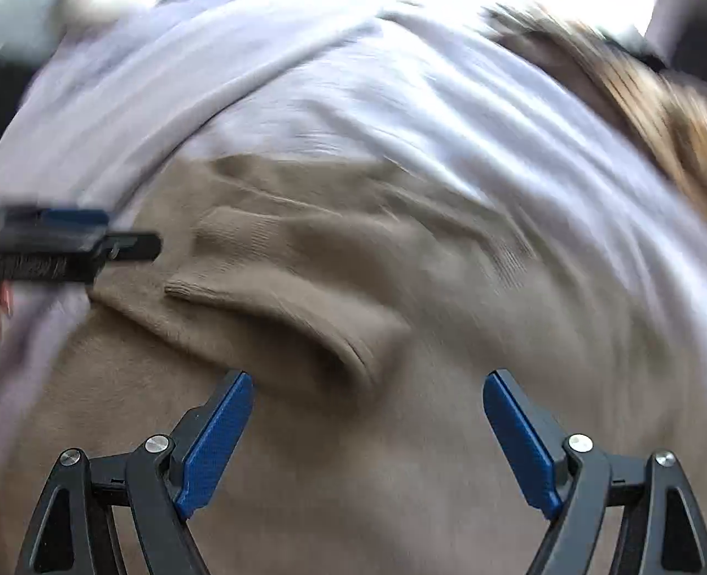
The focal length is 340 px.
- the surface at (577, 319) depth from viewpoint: 21.1 centimeters.
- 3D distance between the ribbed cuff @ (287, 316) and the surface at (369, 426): 7.6 centimeters.
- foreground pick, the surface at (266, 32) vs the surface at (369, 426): The surface at (369, 426).
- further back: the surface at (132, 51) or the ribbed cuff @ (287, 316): The surface at (132, 51).
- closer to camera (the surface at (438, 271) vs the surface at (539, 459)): The surface at (539, 459).
